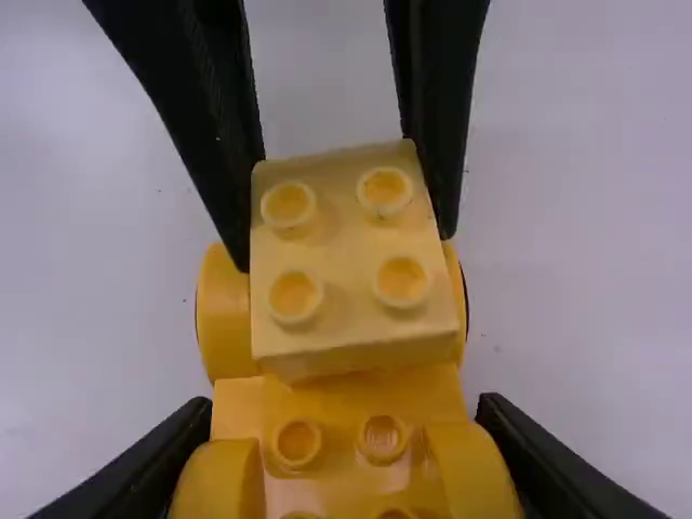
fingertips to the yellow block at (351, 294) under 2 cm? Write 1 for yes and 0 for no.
0
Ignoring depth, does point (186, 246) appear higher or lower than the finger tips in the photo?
higher
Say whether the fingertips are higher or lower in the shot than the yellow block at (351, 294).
lower
